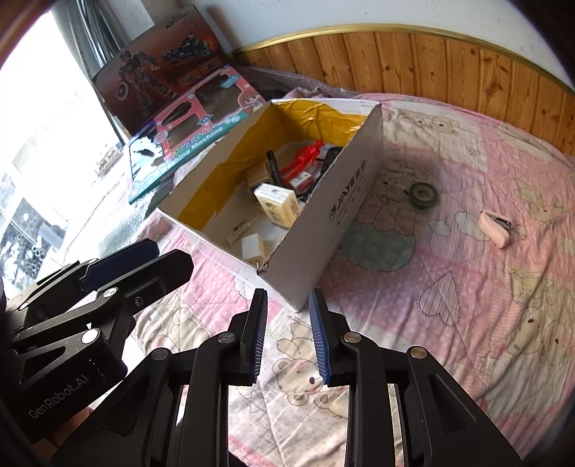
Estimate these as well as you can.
Q: The surface at (375, 222) or the surface at (339, 369): which one is farther away from the camera?
A: The surface at (375, 222)
Q: The surface at (377, 114) or the surface at (125, 83): which one is farther away from the camera?
A: The surface at (125, 83)
Q: The surface at (229, 183) or the surface at (186, 170): which one is farther away from the camera?
A: The surface at (186, 170)
Q: i need the depth for the surface at (168, 138)
I need it in centimetres.
A: 55.9 centimeters
